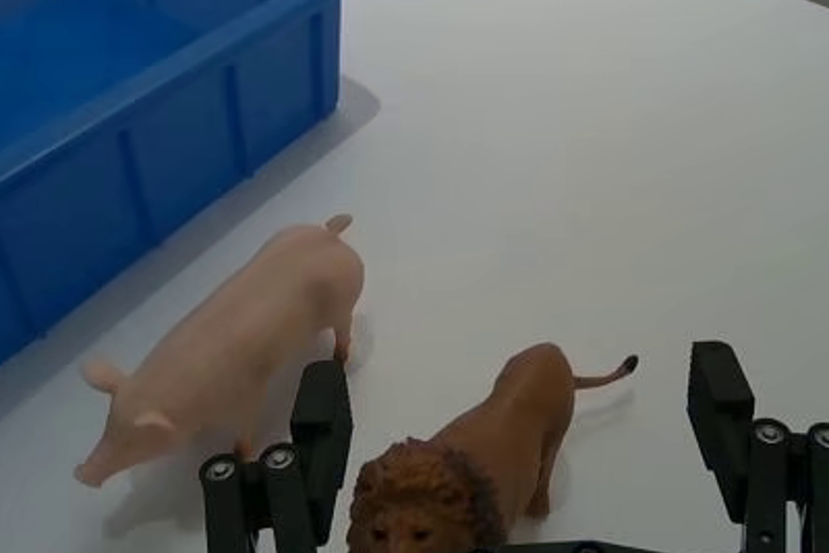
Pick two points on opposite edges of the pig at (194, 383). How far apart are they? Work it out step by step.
Real size: about 8.6 cm
Endpoints: (87, 456), (364, 270)
Size in pixels = sqrt((364 - 87)^2 + (456 - 270)^2) = 334 px
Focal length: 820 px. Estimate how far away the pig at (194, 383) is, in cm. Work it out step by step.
Depth = focal length * real size / size in pixels = 820 * 8.6 / 334 = 21.1 cm
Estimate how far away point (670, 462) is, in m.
0.255
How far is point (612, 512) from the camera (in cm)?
24.0
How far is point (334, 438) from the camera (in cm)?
15.3
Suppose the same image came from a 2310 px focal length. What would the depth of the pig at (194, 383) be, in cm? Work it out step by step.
Depth = focal length * real size / size in pixels = 2310 * 8.6 / 334 = 59.5 cm
